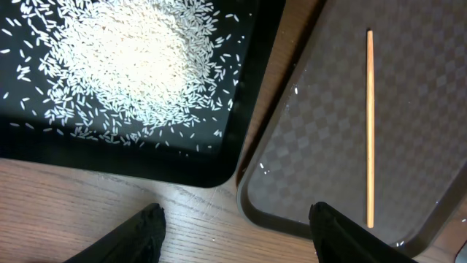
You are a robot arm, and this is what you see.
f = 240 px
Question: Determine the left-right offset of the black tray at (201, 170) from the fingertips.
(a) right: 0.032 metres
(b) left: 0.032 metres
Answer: (b)

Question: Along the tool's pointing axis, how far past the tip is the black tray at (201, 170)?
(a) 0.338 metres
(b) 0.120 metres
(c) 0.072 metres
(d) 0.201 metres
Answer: (b)

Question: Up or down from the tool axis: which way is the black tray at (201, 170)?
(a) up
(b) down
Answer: (b)

